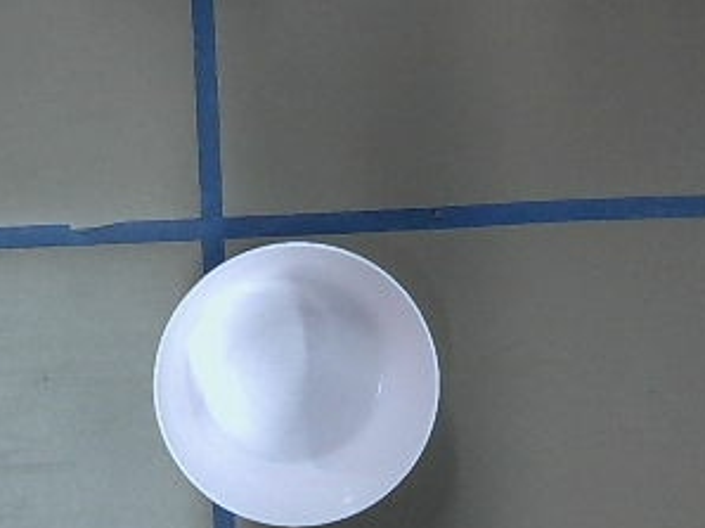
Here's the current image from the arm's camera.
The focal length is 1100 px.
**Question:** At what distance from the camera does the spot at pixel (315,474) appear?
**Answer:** ~49.2 centimetres

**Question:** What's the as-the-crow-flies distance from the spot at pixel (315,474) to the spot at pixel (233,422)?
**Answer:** ~4.4 centimetres

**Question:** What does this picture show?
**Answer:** It shows a pale round bowl from above, resting on a dull grey-brown surface marked with crossing strips of blue tape.

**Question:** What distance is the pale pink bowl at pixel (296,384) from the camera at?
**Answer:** ~49.9 centimetres

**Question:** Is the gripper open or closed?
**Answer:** No gripper can be seen in this photo, so I can't tell.

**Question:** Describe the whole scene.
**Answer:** A round, whitish bowl sits on a plain grey-brown surface, seen from above. Two strips of blue tape cross on the surface, and the bowl covers part of one of them. Nothing else is on the visible part of the surface.

